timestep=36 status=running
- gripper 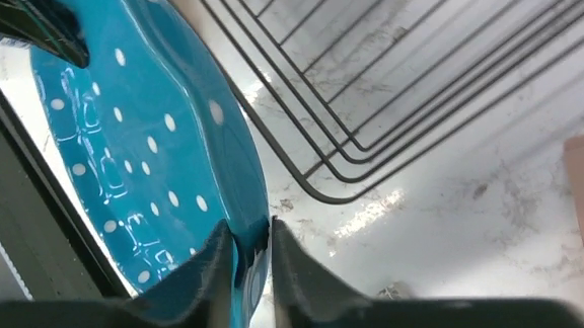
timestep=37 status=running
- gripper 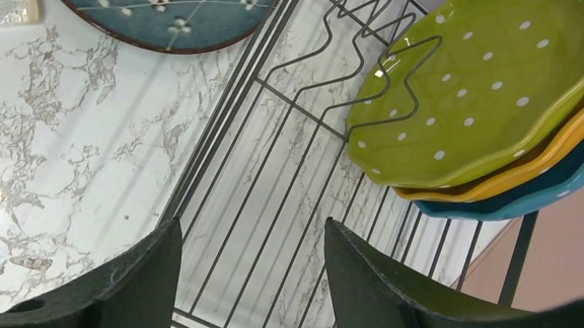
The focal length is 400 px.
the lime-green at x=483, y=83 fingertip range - 232 millimetres
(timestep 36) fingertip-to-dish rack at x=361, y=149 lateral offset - right 86 millimetres
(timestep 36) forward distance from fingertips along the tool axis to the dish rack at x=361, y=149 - 140 millimetres
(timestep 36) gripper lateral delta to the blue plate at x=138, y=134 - left 63 millimetres
